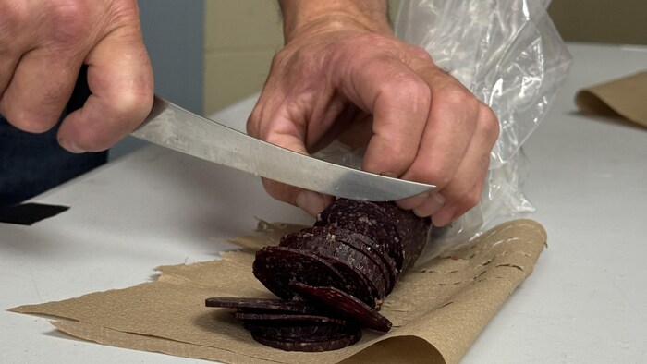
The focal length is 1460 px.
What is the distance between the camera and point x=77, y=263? around 72.6 cm
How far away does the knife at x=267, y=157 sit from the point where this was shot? around 71.2 cm
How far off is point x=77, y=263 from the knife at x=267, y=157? around 10.9 cm
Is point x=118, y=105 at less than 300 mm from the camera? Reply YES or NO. NO
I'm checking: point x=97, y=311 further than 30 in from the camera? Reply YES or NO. NO
